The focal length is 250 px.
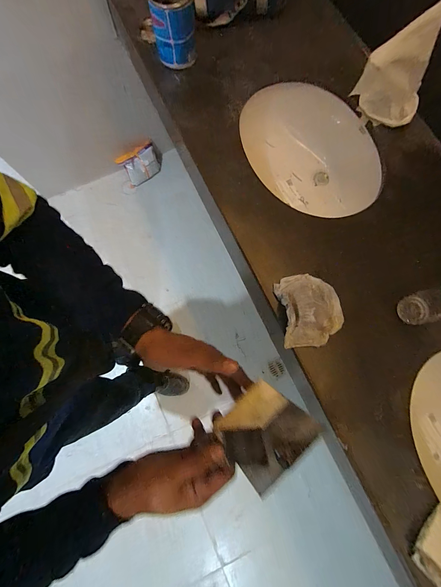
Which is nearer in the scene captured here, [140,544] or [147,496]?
[147,496]

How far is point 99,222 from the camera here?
1.476 meters

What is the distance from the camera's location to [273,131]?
81.2 cm

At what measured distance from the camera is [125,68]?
1.224m

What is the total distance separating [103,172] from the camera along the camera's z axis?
152.7 centimetres

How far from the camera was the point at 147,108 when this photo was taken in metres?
1.410

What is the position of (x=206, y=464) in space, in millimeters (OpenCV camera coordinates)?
(-15, 185, 264)

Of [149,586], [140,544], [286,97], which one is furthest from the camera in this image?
[140,544]

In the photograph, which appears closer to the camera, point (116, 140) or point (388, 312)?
point (388, 312)

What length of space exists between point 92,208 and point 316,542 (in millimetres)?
2014

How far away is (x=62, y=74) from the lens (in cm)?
121.9

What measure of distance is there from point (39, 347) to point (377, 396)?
626 mm

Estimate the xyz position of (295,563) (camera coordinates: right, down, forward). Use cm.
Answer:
(32.6, 118.0, 103.6)

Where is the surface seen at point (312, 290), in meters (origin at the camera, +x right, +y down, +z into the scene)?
(0.195, -0.003, 0.544)

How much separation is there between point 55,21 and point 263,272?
1.294 m

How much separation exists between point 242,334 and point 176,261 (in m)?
0.550

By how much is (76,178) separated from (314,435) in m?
1.794

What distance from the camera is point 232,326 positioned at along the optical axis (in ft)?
4.317

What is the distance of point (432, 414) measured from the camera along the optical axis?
637mm

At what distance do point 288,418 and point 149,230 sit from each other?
4.585 ft

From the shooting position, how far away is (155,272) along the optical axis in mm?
1428

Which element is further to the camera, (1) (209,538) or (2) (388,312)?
(1) (209,538)

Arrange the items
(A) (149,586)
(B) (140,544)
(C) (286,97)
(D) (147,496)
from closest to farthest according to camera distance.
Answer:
(D) (147,496), (C) (286,97), (A) (149,586), (B) (140,544)
